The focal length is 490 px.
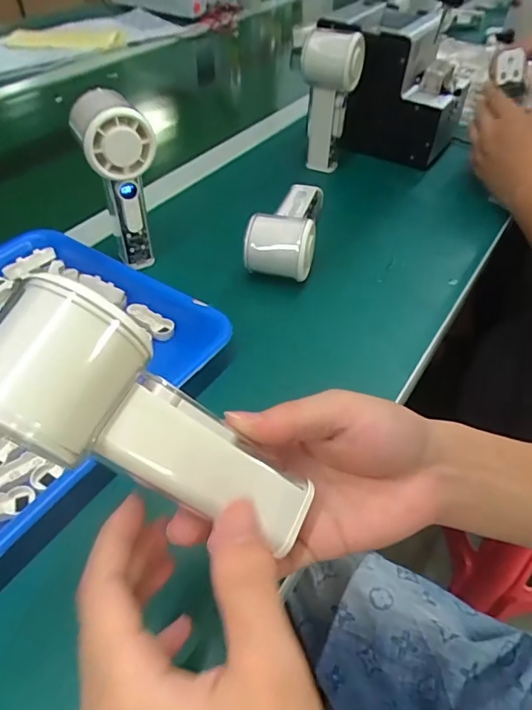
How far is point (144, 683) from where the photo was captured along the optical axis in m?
0.15

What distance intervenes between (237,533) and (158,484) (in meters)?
0.05

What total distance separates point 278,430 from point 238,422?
0.062ft

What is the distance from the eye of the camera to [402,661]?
39.3 cm

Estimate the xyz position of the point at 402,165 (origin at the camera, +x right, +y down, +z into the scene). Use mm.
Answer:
(180, -249, 647)

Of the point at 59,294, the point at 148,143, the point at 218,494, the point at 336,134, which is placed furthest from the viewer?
the point at 336,134

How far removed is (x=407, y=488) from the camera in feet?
0.81

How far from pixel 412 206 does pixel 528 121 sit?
16.6 centimetres

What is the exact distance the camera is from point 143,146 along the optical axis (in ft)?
1.33

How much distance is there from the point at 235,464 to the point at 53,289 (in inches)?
4.06

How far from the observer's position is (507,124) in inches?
22.09

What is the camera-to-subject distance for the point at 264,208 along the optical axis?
53.4 centimetres

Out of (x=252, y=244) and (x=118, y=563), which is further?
(x=252, y=244)

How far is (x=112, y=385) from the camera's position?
0.616 ft

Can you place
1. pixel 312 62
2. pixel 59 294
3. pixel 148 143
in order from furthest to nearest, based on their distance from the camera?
pixel 312 62 > pixel 148 143 > pixel 59 294

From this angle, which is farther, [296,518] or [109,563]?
[296,518]

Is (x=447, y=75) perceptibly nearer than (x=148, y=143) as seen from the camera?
No

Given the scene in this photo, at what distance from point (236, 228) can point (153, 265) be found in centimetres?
9.4

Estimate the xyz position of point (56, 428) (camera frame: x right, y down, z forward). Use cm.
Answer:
(-7.4, 2.6, 17.4)

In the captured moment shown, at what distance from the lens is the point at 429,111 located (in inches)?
24.30

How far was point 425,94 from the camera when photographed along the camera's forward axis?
1.981 ft

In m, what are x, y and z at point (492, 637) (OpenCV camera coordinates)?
(0.191, 0.239, 0.417)

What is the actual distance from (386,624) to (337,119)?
0.54 meters
